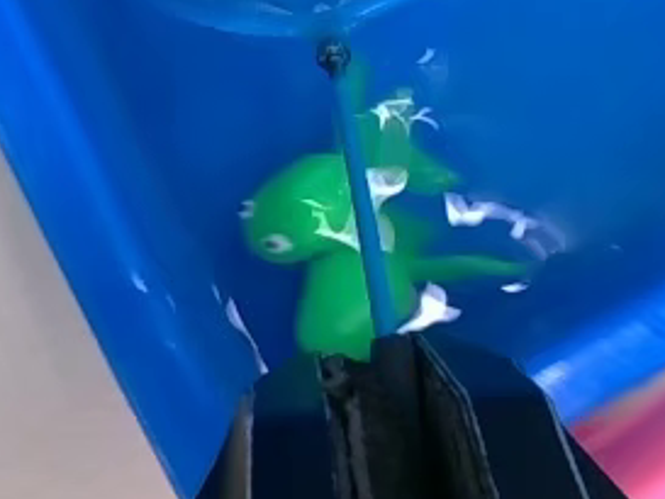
What distance separates the point at (408, 203) from the camera? Reply in plain English.
From the lens, the point at (408, 203) is about 17cm away.

Out of the point at (490, 373) and the point at (619, 349), which is closer in? Reply in plain English.
Of the point at (490, 373) and the point at (619, 349), nearest the camera position is the point at (490, 373).

Checking: how far is the point at (205, 8) from my camera right now? Reply in plain English.
Looking through the camera, the point at (205, 8) is about 17cm away.

Quick one: depth of the point at (6, 261)? Reply in plain English.
The depth of the point at (6, 261) is 18cm.

